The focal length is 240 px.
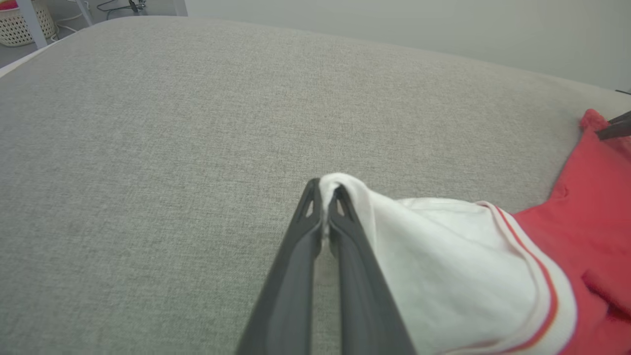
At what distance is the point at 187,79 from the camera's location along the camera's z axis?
226 millimetres

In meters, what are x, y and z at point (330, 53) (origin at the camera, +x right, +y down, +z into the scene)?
(0.019, -0.144, 0.295)

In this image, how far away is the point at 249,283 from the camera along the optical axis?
0.421 ft

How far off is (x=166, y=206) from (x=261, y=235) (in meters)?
0.06

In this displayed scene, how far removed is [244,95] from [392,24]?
0.48 meters

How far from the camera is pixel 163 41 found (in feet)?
0.90

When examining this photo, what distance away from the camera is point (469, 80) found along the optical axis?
0.970ft

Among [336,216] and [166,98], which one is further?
[166,98]

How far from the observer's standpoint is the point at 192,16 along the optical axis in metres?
0.57

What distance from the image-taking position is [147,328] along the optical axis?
112 millimetres

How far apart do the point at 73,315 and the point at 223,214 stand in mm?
84

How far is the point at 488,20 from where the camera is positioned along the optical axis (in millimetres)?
508

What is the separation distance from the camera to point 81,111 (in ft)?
0.62

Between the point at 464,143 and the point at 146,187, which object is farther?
the point at 464,143

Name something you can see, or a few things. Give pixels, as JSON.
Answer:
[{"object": "woven basket", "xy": [21, 25]}]

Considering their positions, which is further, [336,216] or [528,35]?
[528,35]

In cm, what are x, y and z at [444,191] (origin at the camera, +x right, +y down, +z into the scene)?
(9.6, 1.6, 17.7)

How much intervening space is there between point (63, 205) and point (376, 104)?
9.70 inches
